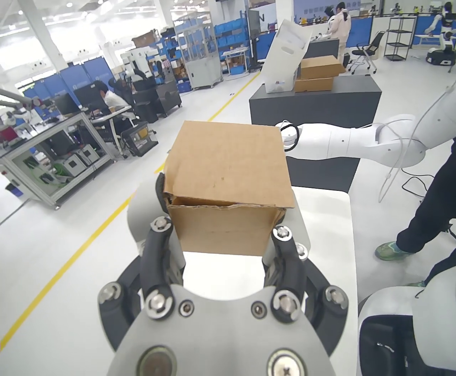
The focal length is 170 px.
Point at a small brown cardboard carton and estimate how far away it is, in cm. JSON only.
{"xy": [227, 191], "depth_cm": 10.0}
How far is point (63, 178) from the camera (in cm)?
244.2
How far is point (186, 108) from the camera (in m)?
4.591
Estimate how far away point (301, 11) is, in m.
5.157
